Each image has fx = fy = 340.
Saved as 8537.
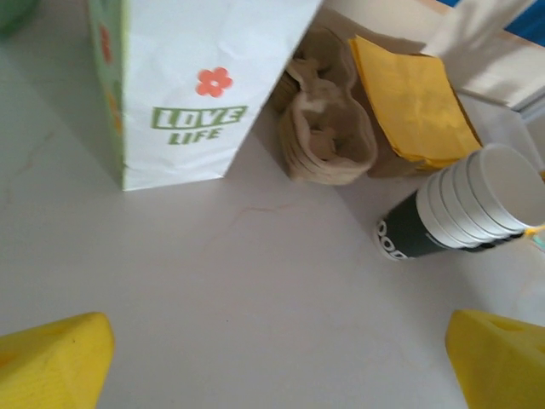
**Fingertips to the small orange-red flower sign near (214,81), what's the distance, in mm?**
Approx. 187 mm.

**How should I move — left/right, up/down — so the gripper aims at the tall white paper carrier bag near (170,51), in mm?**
63 mm to the left, then 68 mm up.

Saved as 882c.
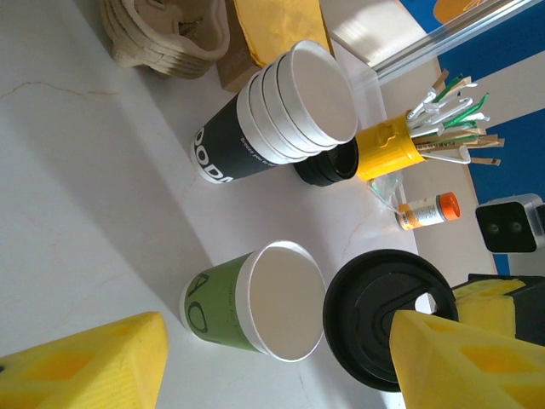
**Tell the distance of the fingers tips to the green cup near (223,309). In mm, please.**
Approx. 158 mm.

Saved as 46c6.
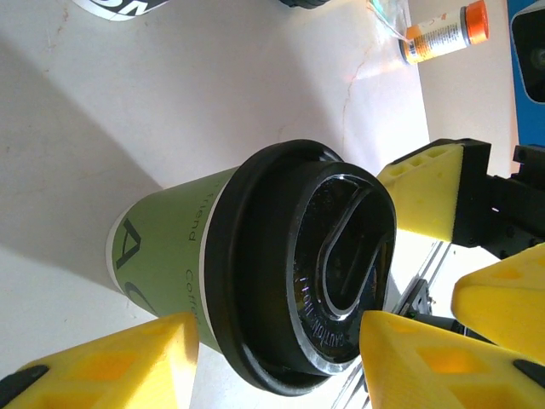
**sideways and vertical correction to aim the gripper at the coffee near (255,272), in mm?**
6 mm to the left, then 15 mm up.

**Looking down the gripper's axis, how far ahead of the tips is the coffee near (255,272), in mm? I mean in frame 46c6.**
Approx. 6 mm.

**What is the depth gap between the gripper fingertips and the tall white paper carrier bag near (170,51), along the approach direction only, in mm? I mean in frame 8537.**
Approx. 146 mm.

